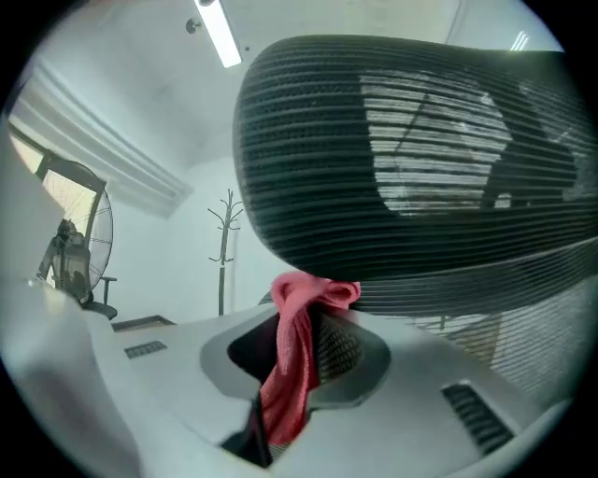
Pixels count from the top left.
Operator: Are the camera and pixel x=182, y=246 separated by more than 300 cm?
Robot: Nope.
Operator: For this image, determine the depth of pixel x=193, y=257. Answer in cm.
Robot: 144.7
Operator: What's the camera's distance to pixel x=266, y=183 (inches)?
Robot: 1.8
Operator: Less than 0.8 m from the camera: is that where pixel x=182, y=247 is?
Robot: Nope.
